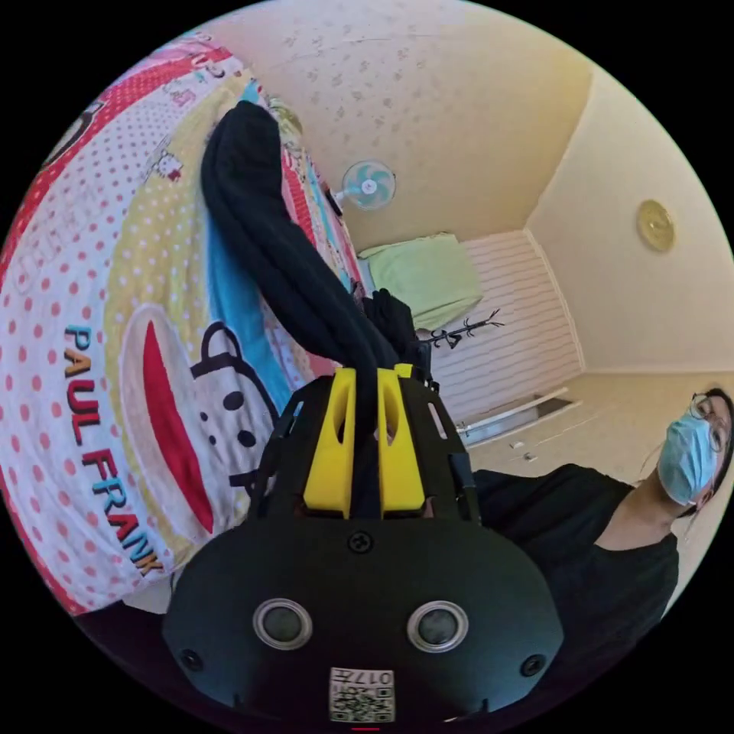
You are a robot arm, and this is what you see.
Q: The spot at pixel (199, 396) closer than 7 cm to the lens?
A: No
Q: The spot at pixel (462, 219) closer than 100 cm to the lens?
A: No
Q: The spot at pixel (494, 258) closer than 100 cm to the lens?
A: No
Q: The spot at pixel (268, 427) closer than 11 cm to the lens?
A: No
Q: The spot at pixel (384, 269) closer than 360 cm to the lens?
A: Yes
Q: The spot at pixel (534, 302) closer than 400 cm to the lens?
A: Yes
